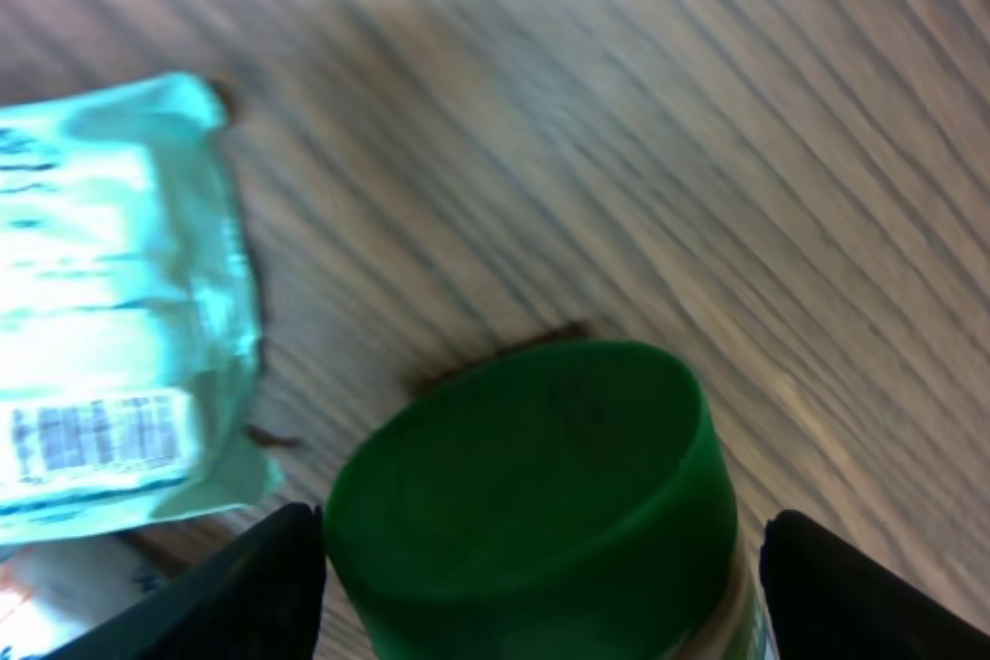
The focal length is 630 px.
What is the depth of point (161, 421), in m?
0.109
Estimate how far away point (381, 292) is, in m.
0.128
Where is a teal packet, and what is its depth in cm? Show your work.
Location: (99, 319)
Endpoints: (50, 101), (113, 529)
Size in the image = sqrt((113 - 50)**2 + (529 - 101)**2) = 433 px
Actual size ~ 7.2 cm
Depth = focal length * actual size / size in the image = 630 * 7.2 / 433 = 10.5 cm
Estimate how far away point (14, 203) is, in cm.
9.2
